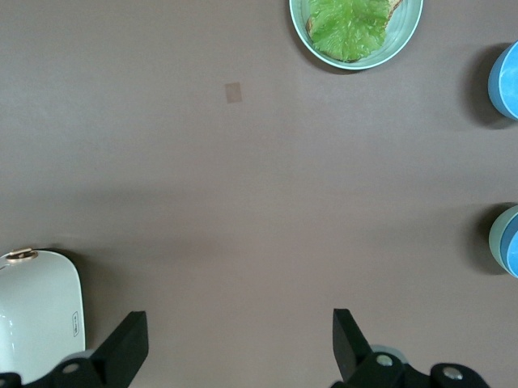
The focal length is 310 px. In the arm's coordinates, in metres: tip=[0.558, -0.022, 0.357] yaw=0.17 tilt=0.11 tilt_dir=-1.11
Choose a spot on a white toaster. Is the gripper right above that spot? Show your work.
White toaster: at (42, 321)
Spot straight below the gripper: (248, 192)
Error right in the picture ≈ -0.287 m
Error up in the picture ≈ -0.151 m
Picture right, in the arm's axes = (cos(yaw), sin(yaw)) = (cos(0.17), sin(0.17)) = (0.986, 0.169)
Picture up, in the arm's axes = (-sin(yaw), cos(yaw)) = (-0.169, 0.986)
Move = error right × picture right + error up × picture up = -0.287 × (0.986, 0.169) + (-0.151) × (-0.169, 0.986) = (-0.257, -0.197) m
Target = tip + move = (0.558, -0.022) + (-0.257, -0.197) = (0.301, -0.219) m
Length of the move = √((-0.257)² + (-0.197)²) = 0.324 m
Lined up (within 0.02 m)? 0.324 ≥ 0.02, so no
